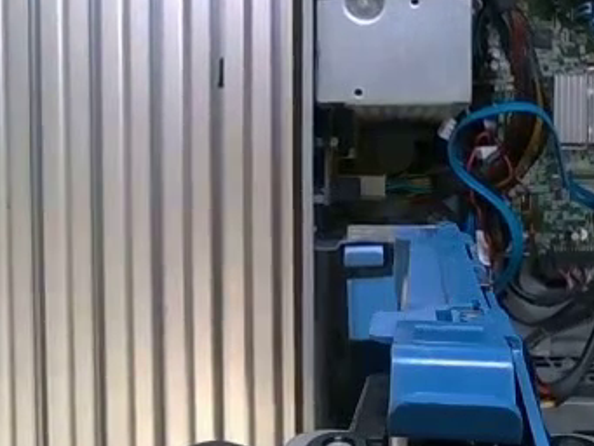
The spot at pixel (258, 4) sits 44 cm from the camera.
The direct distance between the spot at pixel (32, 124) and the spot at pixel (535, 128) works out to 32 cm.
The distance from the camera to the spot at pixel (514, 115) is 35 cm.
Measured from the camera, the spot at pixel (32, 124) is 46 cm away.
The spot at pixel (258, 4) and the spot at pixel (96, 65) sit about 11 cm from each other.
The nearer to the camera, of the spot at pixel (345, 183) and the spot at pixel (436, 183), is the spot at pixel (345, 183).
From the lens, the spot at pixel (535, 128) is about 34 cm away.
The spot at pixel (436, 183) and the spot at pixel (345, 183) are 7 cm apart.
